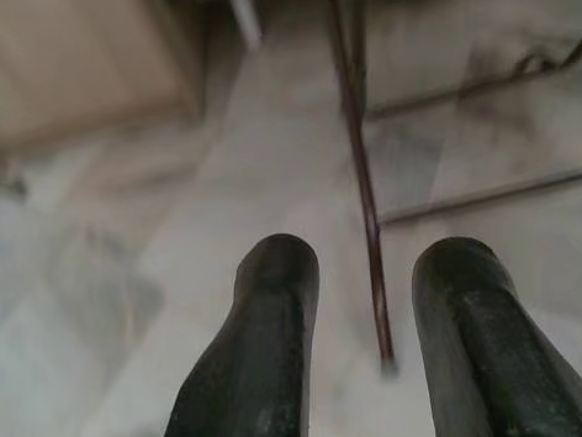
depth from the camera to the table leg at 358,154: 0.699 m.
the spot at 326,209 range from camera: 0.943 m.
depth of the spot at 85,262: 1.032 m.
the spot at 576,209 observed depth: 0.815 m.
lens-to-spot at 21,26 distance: 0.994 m.
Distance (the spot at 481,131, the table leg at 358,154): 0.389 m.
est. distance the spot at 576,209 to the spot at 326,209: 0.439 m.
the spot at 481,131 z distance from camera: 0.958 m.
